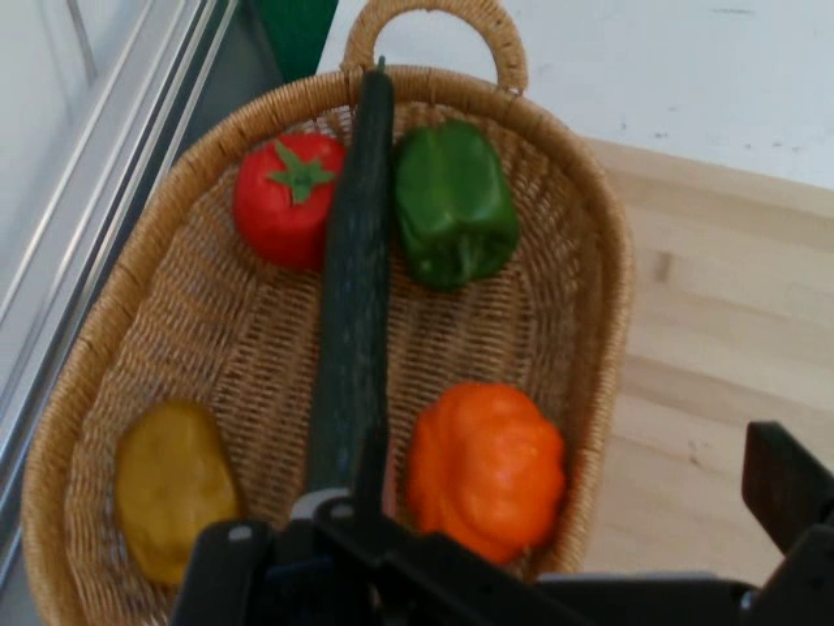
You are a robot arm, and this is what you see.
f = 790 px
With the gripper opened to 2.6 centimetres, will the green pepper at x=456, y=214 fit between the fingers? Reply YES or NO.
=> NO
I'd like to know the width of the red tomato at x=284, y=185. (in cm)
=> It measures about 5.2 centimetres.
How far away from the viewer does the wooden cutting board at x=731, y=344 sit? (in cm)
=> About 44.0 centimetres from the camera.
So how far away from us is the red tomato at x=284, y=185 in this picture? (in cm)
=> 42.8 centimetres.
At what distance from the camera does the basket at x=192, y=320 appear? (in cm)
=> Roughly 45.9 centimetres from the viewpoint.
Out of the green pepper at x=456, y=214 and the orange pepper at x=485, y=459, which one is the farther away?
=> The green pepper is farther.
